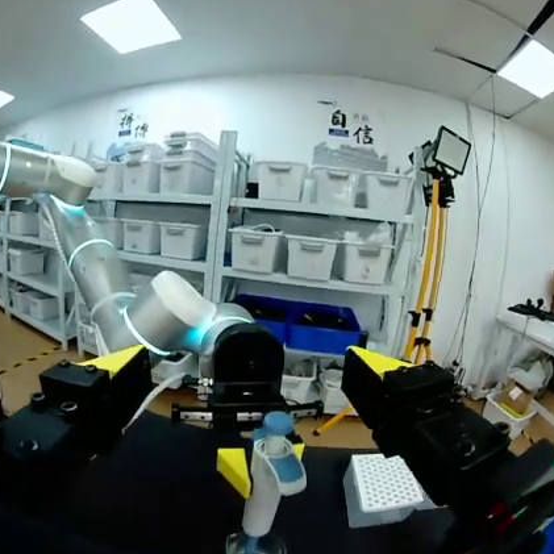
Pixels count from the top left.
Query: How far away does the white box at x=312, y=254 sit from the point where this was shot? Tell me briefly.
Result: About 145 centimeters from the camera.
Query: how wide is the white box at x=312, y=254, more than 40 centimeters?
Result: no
